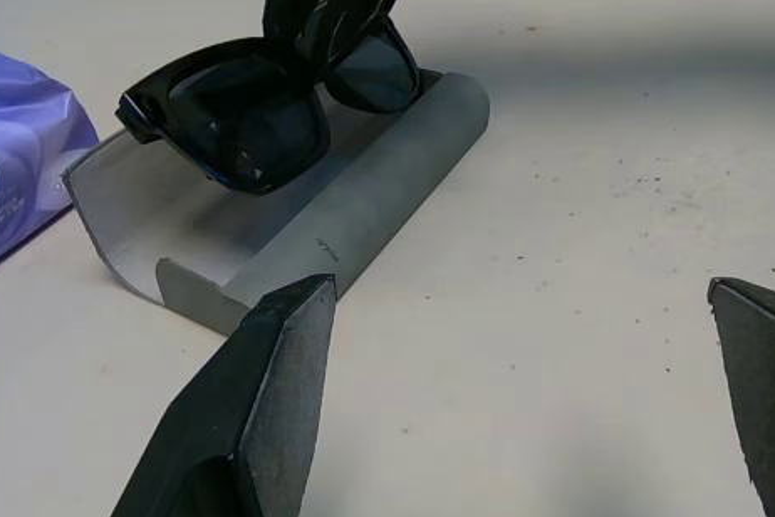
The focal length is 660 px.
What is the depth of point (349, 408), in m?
0.198
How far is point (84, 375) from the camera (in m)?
0.214
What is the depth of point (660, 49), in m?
0.354
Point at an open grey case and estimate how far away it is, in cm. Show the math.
Position in the image: (329, 198)
Opposite edges: (96, 248), (441, 180)
Size in pixels = √((441 - 96)² + (248 - 180)²) = 352 px
Physical size ≈ 13.2 cm
Distance from the camera = focal length · physical size / size in pixels = 660 · 13.2 / 352 = 24.8 cm
